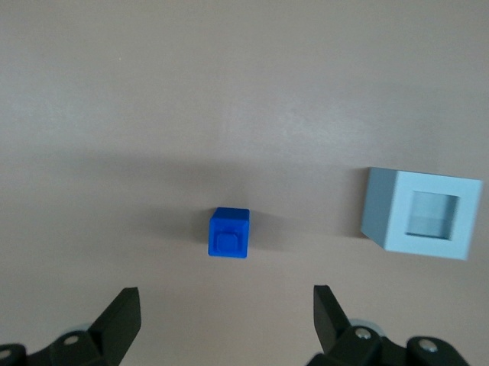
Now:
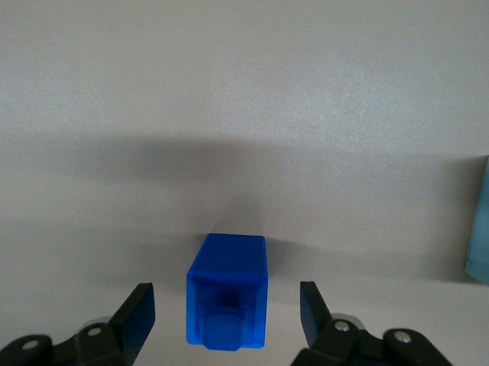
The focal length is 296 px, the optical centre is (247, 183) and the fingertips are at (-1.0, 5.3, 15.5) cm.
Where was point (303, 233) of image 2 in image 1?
[271, 208]
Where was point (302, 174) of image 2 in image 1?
[271, 174]
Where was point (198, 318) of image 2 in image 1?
[215, 241]
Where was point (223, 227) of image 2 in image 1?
[226, 203]
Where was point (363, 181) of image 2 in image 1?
[304, 180]
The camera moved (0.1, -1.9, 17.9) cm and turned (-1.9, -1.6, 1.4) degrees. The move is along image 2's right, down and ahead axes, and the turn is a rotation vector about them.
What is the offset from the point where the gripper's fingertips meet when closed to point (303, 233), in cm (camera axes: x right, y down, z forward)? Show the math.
Match in image 1: (271, 208)
Lens distortion: small
Corrected for the turn = (271, 208) rotated by (1.9, 1.6, -1.4) degrees = (280, 197)
Shift in y = 197 - 233 = -36 px
Pixels from centre = 197 - 183 = 14 px
Depth = (focal length * move down - pixels from centre * move ahead) / shift = (296 * (-1.9) - 14 * 17.9) / (-36) = (-562.4 - 250.6) / (-36) = -813 / (-36) = 22.6 cm
Right of the camera = (x - centre x) * depth / focal length = (303 - 247) * 22.6 / 296 = 4.3 cm
Down from the camera = (y - centre y) * depth / focal length = (233 - 183) * 22.6 / 296 = 3.8 cm
From the fingertips = (right, down, depth) - fingertips = (4.3, 3.8, 22.6) - (-1.0, 5.3, 15.5) = (5.3, -1.5, 7.1) cm
If I closed now, would that point be between the fingertips? no
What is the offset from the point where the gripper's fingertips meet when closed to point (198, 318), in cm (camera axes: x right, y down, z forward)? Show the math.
Match in image 1: (215, 241)
Lens distortion: small
Corrected for the turn = (215, 241) rotated by (1.9, 1.6, -1.4) degrees = (225, 231)
Shift in y = 231 - 318 = -87 px
Pixels from centre = 231 - 183 = 48 px
Depth = (focal length * move down - pixels from centre * move ahead) / shift = (296 * (-1.9) - 48 * 17.9) / (-87) = (-562.4 - 859.2) / (-87) = -1421.6 / (-87) = 16.3 cm
Right of the camera = (x - centre x) * depth / focal length = (198 - 247) * 16.3 / 296 = -2.7 cm
Down from the camera = (y - centre y) * depth / focal length = (318 - 183) * 16.3 / 296 = 7.4 cm
From the fingertips = (right, down, depth) - fingertips = (-2.7, 7.4, 16.3) - (-1.0, 5.3, 15.5) = (-1.7, 2.1, 0.8) cm
If I closed now, would that point be between the fingertips? no
